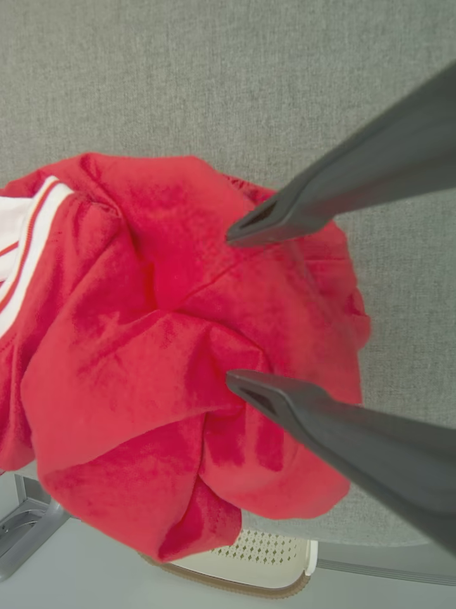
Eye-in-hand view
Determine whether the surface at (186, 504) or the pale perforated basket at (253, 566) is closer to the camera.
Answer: the surface at (186, 504)
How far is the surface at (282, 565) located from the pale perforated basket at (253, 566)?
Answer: 0.045 metres
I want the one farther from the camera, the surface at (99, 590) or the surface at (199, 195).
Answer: the surface at (99, 590)
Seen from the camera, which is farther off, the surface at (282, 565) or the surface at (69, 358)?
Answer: the surface at (282, 565)
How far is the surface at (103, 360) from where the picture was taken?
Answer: 0.117 metres
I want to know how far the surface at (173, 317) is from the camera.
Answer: 0.128 metres
